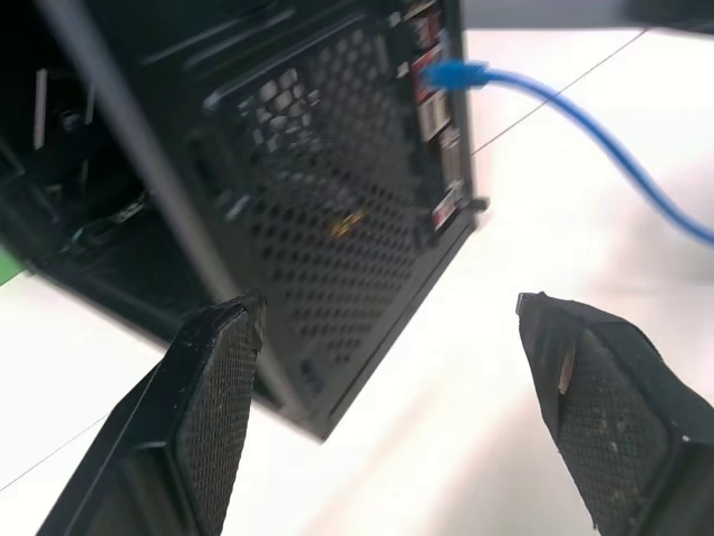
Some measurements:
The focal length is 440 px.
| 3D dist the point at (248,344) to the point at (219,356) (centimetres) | 1.8 |
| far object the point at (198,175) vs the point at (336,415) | point at (336,415) |
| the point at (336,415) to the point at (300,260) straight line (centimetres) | 9.4 |
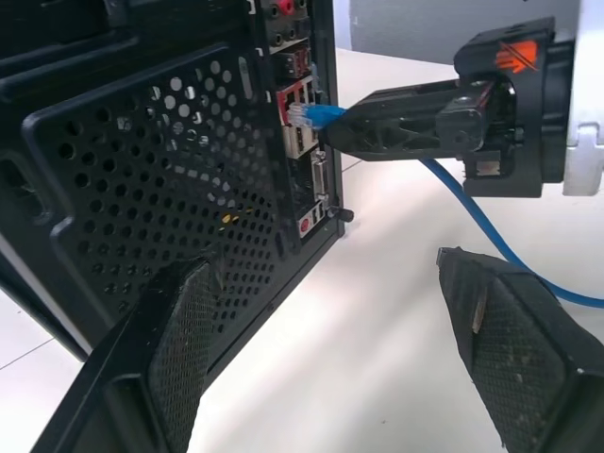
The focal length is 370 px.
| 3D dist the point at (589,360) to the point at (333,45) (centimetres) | 20.8 |
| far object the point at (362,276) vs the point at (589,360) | point at (362,276) |
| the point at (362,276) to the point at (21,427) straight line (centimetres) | 22.8 |
